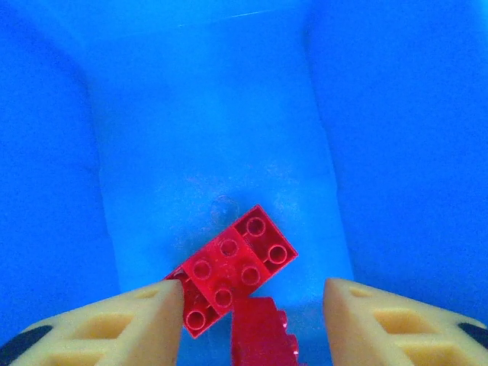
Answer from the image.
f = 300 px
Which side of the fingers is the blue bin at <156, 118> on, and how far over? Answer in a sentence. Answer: The left/right displacement of the blue bin at <156, 118> relative to the tool tip is 5.4 cm left.
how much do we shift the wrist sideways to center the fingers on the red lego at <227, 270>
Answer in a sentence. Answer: Lining my fingers up with the red lego at <227, 270> takes a sideways move of 1.1 cm left.
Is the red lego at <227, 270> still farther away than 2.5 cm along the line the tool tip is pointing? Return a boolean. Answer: true
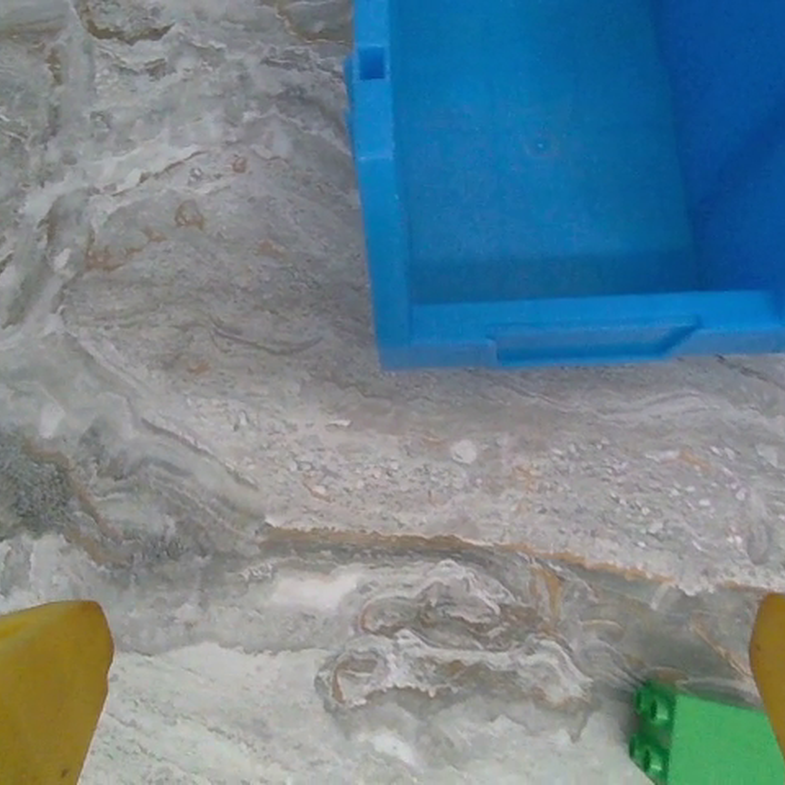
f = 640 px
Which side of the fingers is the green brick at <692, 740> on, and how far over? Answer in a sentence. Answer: The left/right displacement of the green brick at <692, 740> relative to the tool tip is 8.8 cm right.
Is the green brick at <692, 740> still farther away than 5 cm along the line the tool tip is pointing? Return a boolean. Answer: true
